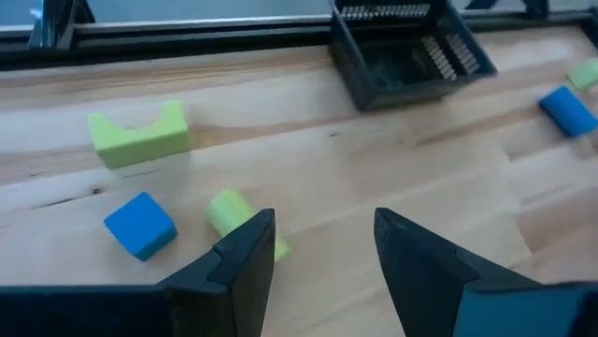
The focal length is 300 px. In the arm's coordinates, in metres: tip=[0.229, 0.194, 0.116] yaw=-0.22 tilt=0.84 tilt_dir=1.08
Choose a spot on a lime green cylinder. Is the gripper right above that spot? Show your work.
Lime green cylinder: pixel (234, 214)
Spot straight below the gripper: (266, 271)
Error right in the picture ≈ -0.028 m
Error up in the picture ≈ 0.034 m
Picture right, in the arm's axes = (cos(yaw), sin(yaw)) = (cos(-0.22), sin(-0.22)) = (0.976, -0.218)
Picture up, in the arm's axes = (-sin(yaw), cos(yaw)) = (0.218, 0.976)
Move = error right × picture right + error up × picture up = -0.028 × (0.976, -0.218) + 0.034 × (0.218, 0.976) = (-0.020, 0.039) m
New position = tip + move = (0.229, 0.194) + (-0.020, 0.039) = (0.209, 0.233) m
Length of the move = √((-0.020)² + 0.039²) = 0.044 m
Lined up (within 0.02 m)? 0.044 ≥ 0.02, so no
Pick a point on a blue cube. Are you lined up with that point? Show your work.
Blue cube: pixel (140, 225)
Spot straight below the gripper: (266, 271)
Error right in the picture ≈ -0.085 m
Error up in the picture ≈ 0.021 m
Picture right, in the arm's axes = (cos(yaw), sin(yaw)) = (cos(-0.22), sin(-0.22)) = (0.976, -0.218)
Picture up, in the arm's axes = (-sin(yaw), cos(yaw)) = (0.218, 0.976)
Move = error right × picture right + error up × picture up = -0.085 × (0.976, -0.218) + 0.021 × (0.218, 0.976) = (-0.078, 0.039) m
New position = tip + move = (0.229, 0.194) + (-0.078, 0.039) = (0.151, 0.233) m
Length of the move = √((-0.078)² + 0.039²) = 0.087 m
Lined up (within 0.02 m)? 0.087 ≥ 0.02, so no
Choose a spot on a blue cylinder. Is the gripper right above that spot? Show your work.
Blue cylinder: pixel (567, 110)
Spot straight below the gripper: (266, 271)
Error right in the picture ≈ 0.367 m
Error up in the picture ≈ 0.200 m
Picture right, in the arm's axes = (cos(yaw), sin(yaw)) = (cos(-0.22), sin(-0.22)) = (0.976, -0.218)
Picture up, in the arm's axes = (-sin(yaw), cos(yaw)) = (0.218, 0.976)
Move = error right × picture right + error up × picture up = 0.367 × (0.976, -0.218) + 0.200 × (0.218, 0.976) = (0.402, 0.115) m
New position = tip + move = (0.229, 0.194) + (0.402, 0.115) = (0.631, 0.309) m
Length of the move = √(0.402² + 0.115²) = 0.418 m
Lined up (within 0.02 m)? 0.418 ≥ 0.02, so no
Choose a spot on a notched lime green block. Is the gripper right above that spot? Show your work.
Notched lime green block: pixel (140, 136)
Spot straight below the gripper: (266, 271)
Error right in the picture ≈ -0.097 m
Error up in the picture ≈ 0.083 m
Picture right, in the arm's axes = (cos(yaw), sin(yaw)) = (cos(-0.22), sin(-0.22)) = (0.976, -0.218)
Picture up, in the arm's axes = (-sin(yaw), cos(yaw)) = (0.218, 0.976)
Move = error right × picture right + error up × picture up = -0.097 × (0.976, -0.218) + 0.083 × (0.218, 0.976) = (-0.077, 0.102) m
New position = tip + move = (0.229, 0.194) + (-0.077, 0.102) = (0.152, 0.296) m
Length of the move = √((-0.077)² + 0.102²) = 0.128 m
Lined up (within 0.02 m)? 0.128 ≥ 0.02, so no
